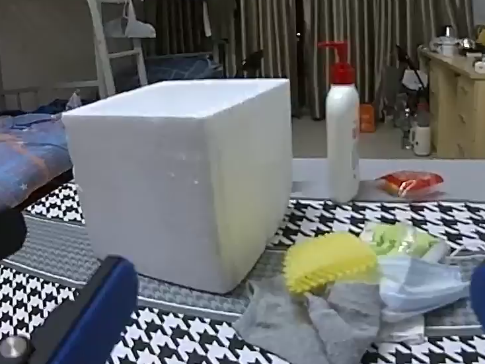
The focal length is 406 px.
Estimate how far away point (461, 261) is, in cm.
36.1
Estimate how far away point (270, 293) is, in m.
0.32
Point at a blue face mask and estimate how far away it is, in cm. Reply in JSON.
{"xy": [425, 284], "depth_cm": 28.2}
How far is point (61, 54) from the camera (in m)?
2.83
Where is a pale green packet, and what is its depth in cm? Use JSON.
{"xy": [397, 240], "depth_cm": 35.9}
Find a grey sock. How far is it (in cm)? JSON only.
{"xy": [315, 320], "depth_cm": 26.0}
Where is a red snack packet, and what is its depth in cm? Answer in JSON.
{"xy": [411, 183], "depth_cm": 50.3}
